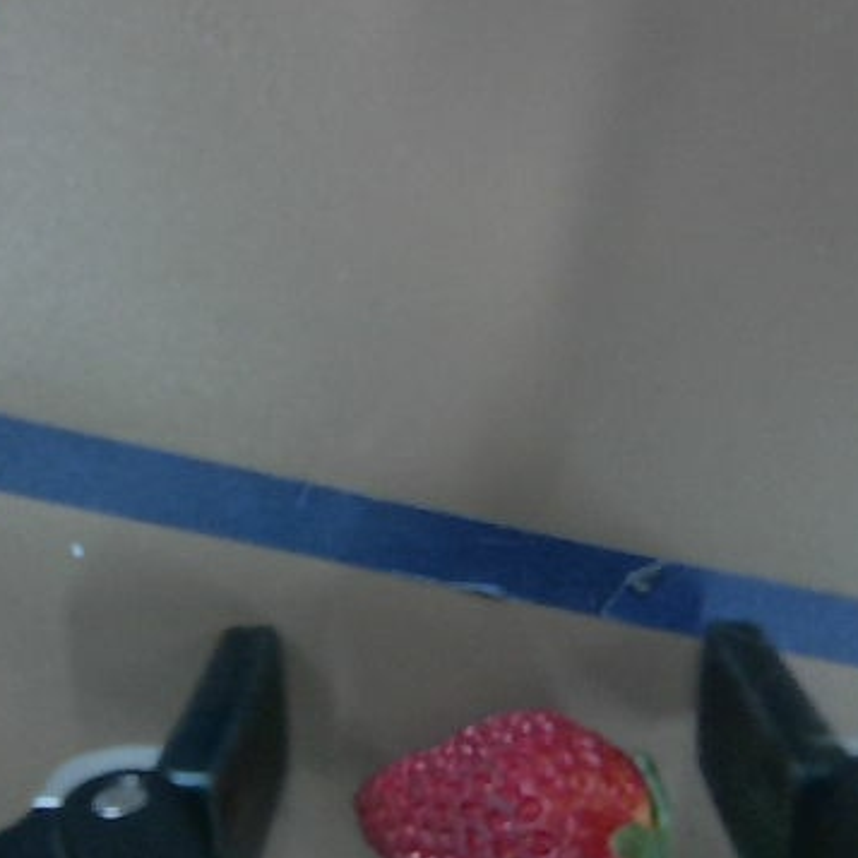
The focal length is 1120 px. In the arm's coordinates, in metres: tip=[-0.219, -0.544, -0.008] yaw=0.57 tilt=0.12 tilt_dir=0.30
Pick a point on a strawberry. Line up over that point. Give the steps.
Strawberry: at (522, 827)
Where the gripper would land: (492, 687)
Gap right in the image ≈ -0.002 m
Gap up in the image ≈ -0.003 m
Image right, in the arm's axes = (cos(yaw), sin(yaw)) = (cos(0.57), sin(0.57)) = (0.842, 0.540)
Image up, in the arm's axes = (-sin(yaw), cos(yaw)) = (-0.540, 0.842)
Move = gap right * image right + gap up * image up = -0.002 * (0.842, 0.540) + (-0.003) * (-0.540, 0.842) = (0.000, -0.004) m
Goal = tip + move = (-0.219, -0.544) + (0.000, -0.004) = (-0.219, -0.548) m
Distance to move = sqrt(0.000^2 + (-0.004)^2) = 0.004 m
Lined up to begin with (within 0.02 m)? 0.004 < 0.02, so yes
